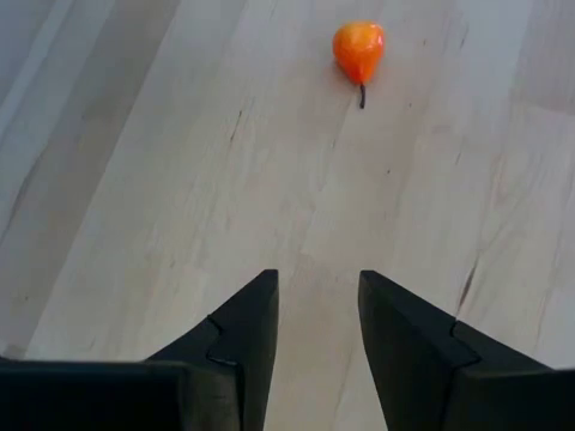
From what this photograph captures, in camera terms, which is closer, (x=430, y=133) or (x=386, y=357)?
(x=386, y=357)

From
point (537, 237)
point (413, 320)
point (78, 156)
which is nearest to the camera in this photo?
point (413, 320)

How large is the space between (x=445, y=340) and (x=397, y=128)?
20.1 cm

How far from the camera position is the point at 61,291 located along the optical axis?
0.24 meters

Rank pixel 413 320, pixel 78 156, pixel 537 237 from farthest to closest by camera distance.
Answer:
1. pixel 78 156
2. pixel 537 237
3. pixel 413 320

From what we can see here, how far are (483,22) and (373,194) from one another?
0.14 meters

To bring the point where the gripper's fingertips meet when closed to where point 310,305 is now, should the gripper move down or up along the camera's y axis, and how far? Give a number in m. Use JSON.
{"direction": "down", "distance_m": 0.033}

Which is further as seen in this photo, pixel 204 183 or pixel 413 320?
pixel 204 183

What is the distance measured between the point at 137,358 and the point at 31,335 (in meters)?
0.07

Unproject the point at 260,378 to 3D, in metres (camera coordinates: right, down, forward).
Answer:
(-0.005, 0.032, 0.076)

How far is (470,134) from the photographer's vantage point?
24.4cm

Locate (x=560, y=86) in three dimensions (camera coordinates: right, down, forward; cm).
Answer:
(17.2, -8.1, 24.6)

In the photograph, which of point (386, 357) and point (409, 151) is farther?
point (409, 151)

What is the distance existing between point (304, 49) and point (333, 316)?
17.7 cm

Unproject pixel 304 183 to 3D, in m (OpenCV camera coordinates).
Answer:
(0.011, -0.020, 0.244)

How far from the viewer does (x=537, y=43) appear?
25.4cm

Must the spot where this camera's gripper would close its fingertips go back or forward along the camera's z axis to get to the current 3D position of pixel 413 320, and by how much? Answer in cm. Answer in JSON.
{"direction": "back", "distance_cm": 3.5}

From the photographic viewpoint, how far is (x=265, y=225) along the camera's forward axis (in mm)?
240

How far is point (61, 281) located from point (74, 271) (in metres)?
0.01

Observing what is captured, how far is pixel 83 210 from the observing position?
0.25 m

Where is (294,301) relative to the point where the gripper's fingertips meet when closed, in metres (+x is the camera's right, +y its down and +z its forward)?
(-0.005, 0.030, 0.119)

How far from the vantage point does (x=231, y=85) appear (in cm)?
26.2

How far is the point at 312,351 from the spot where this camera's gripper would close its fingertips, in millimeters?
127

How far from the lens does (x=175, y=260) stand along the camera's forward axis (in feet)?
0.78

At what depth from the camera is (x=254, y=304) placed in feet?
0.26

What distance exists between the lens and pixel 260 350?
7.4 centimetres

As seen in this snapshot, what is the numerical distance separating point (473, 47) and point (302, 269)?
184mm
